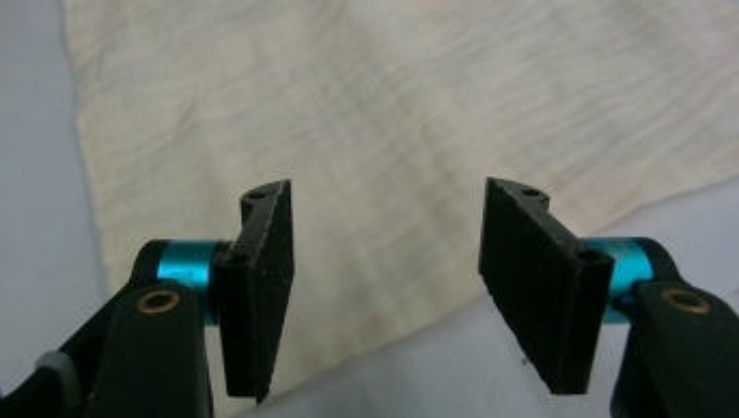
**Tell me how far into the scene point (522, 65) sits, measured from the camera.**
Roughly 19.2 centimeters.

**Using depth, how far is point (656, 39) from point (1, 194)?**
About 26.5 centimeters.

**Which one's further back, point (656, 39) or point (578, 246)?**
Point (656, 39) is farther.

